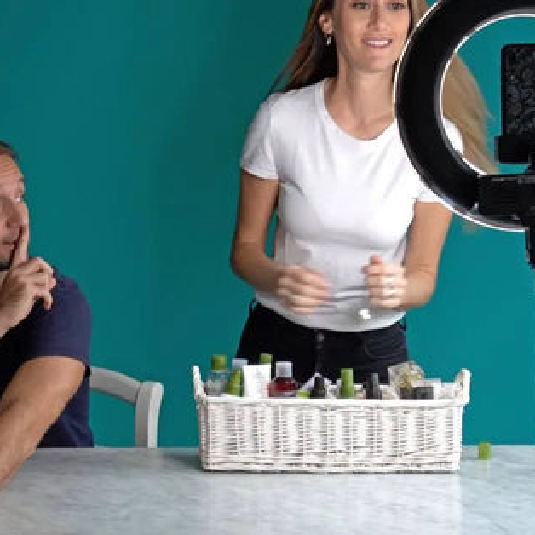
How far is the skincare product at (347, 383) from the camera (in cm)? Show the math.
Opposite edges: (347, 368), (347, 398)
Actual span ~ 4.6 cm
Apparent span = 398 - 368 = 30 px
Focal length ~ 1360 px
Distance from the camera = focal length * actual span / apparent span = 1360 * 4.6 / 30 = 208.5 cm
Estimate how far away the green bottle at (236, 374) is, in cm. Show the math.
Opposite edges: (239, 357), (232, 395)
Actual span ~ 5.8 cm
Apparent span = sqrt((239 - 232)**2 + (395 - 357)**2) = 39 px
Distance from the camera = focal length * actual span / apparent span = 1360 * 5.8 / 39 = 202.3 cm
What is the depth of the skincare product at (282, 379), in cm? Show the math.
Opposite edges: (283, 361), (283, 397)
Actual span ~ 5.5 cm
Apparent span = 397 - 361 = 36 px
Distance from the camera = focal length * actual span / apparent span = 1360 * 5.5 / 36 = 207.8 cm
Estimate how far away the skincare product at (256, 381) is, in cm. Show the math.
Opposite edges: (256, 364), (256, 398)
Actual span ~ 5.3 cm
Apparent span = 398 - 364 = 34 px
Distance from the camera = focal length * actual span / apparent span = 1360 * 5.3 / 34 = 212.0 cm
